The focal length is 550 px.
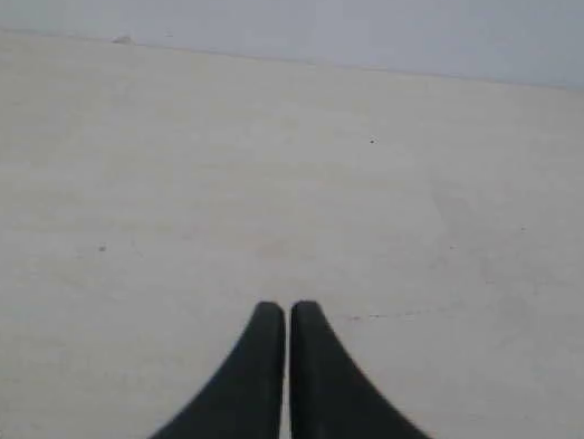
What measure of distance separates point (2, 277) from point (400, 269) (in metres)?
0.263

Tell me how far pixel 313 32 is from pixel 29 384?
493mm

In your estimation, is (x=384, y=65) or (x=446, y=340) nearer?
(x=446, y=340)

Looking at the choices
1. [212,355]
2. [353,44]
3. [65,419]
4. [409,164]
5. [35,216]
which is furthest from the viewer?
[353,44]

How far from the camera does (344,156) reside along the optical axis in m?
0.506

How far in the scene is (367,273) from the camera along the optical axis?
386 millimetres

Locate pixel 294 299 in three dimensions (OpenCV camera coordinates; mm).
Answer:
(1, 52, 360)

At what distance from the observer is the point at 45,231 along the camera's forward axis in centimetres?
39.2

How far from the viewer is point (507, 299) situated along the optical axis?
1.240 feet

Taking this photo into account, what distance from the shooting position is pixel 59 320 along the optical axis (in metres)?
0.333

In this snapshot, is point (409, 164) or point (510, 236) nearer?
point (510, 236)

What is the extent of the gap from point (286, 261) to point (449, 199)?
165mm

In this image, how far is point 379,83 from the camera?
2.121ft

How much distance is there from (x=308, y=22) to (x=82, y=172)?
0.329 m

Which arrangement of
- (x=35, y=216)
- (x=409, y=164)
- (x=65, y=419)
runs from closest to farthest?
(x=65, y=419) → (x=35, y=216) → (x=409, y=164)

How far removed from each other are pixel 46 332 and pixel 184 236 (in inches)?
4.42

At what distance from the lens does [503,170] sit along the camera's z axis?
0.513 meters

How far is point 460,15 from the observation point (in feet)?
2.030

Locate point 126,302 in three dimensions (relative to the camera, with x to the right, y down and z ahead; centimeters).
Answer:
(-10.3, 5.1, 34.8)

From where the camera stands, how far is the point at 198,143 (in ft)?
1.654

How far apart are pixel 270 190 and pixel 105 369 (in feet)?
0.653

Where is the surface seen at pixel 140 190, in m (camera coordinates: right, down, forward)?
(-0.121, -0.023, 0.440)

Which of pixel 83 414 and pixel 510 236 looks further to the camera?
pixel 510 236
